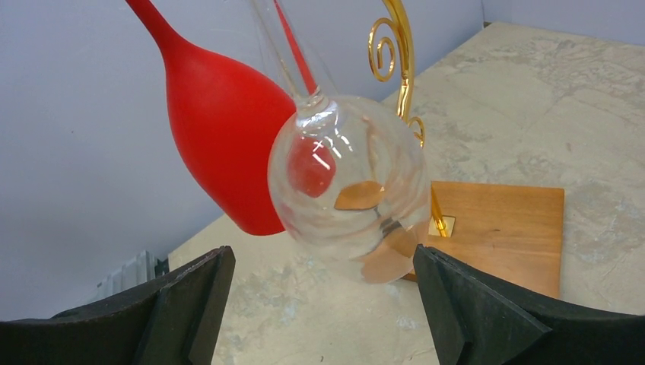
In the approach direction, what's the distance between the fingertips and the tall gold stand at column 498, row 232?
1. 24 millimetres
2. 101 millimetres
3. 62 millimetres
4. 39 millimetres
2. 101 millimetres
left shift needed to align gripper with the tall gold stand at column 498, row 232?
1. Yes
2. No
2. No
